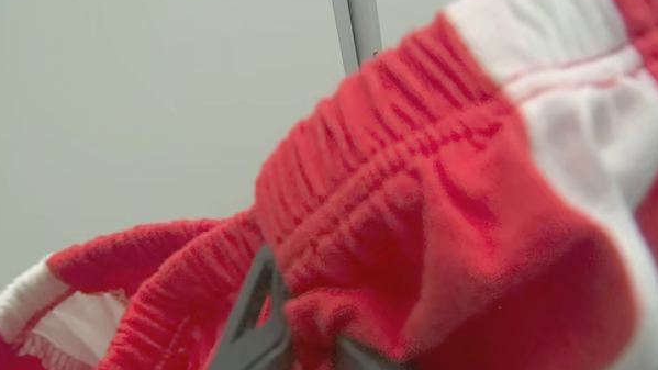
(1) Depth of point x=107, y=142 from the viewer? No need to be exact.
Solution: The depth is 57cm.
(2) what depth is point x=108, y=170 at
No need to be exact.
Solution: It's 58cm away.
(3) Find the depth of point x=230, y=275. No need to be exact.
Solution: It's about 12cm away.
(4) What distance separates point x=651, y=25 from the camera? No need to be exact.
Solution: Depth: 7cm.
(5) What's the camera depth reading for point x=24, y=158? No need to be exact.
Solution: Point x=24, y=158 sits about 53cm away.
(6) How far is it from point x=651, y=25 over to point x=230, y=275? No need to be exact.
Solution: Just about 9cm.
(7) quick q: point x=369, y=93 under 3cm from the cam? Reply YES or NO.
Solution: NO
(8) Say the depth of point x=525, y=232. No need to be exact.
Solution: Estimated at 6cm.
